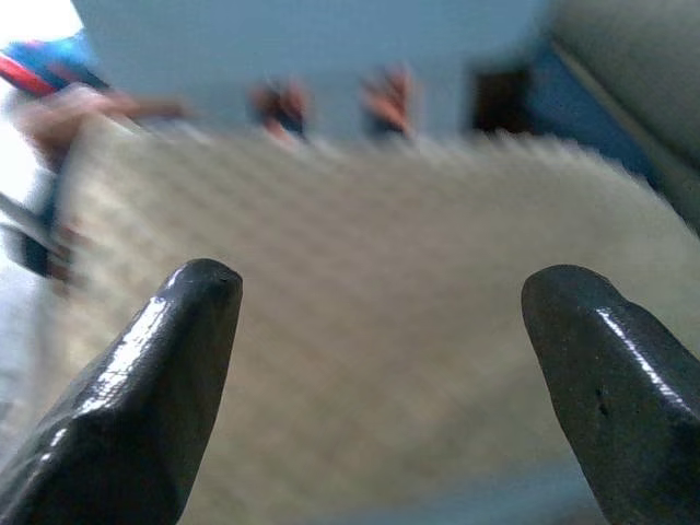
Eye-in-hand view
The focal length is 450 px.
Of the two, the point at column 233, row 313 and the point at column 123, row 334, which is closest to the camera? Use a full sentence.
Of the point at column 233, row 313 and the point at column 123, row 334, the lower depth value goes to the point at column 123, row 334.
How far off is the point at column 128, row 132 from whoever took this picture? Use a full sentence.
Looking through the camera, the point at column 128, row 132 is about 30.1 centimeters away.
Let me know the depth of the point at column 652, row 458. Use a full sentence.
In camera coordinates, the point at column 652, row 458 has a depth of 6.1 centimeters.
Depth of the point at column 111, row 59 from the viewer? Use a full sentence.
The photo places the point at column 111, row 59 at a depth of 28.7 centimeters.
